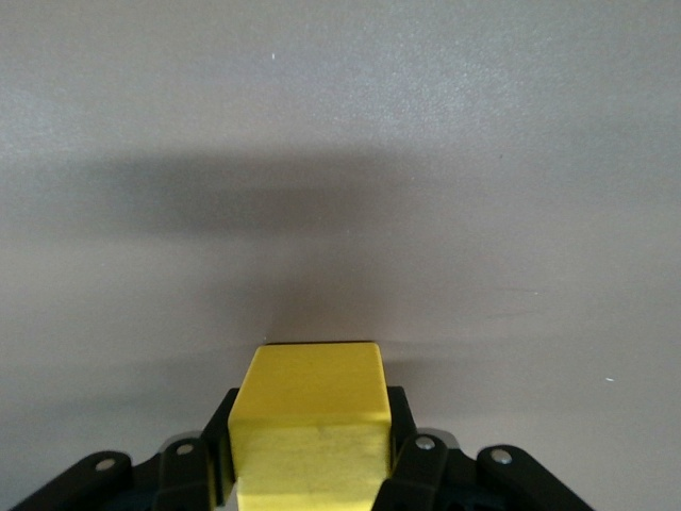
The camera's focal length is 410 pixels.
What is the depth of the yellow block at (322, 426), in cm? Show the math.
Physical span ≈ 4.7 cm
Endpoints: (228, 426), (391, 426)
Span in the image = 391 − 228 = 163 px
Distance = focal length × physical span ÷ span in the image = 410 × 4.7 ÷ 163 = 11.8 cm
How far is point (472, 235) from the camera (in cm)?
15.3
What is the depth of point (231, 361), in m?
0.17
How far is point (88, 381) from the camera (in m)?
0.17
